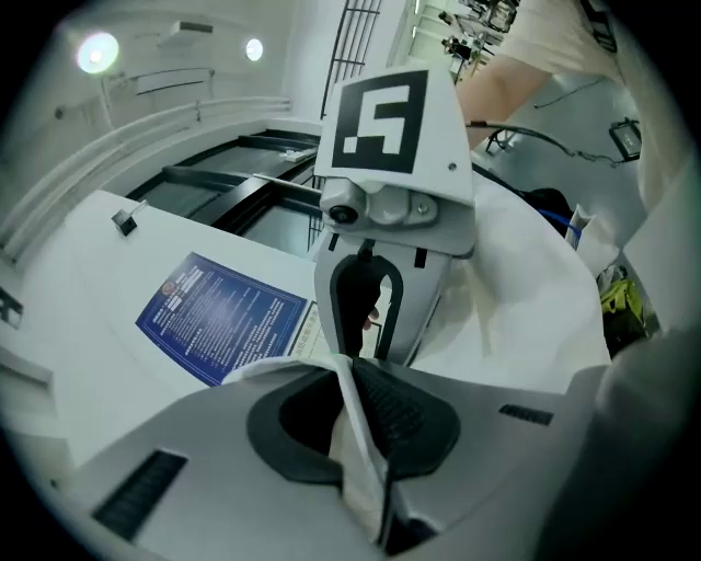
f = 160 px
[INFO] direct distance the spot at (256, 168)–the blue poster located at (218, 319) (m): 2.31
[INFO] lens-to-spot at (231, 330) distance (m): 0.35
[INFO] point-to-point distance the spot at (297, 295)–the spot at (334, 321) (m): 0.34
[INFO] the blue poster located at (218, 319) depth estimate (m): 0.35
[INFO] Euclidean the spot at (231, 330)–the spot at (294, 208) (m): 1.32
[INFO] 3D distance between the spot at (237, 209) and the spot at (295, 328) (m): 1.13
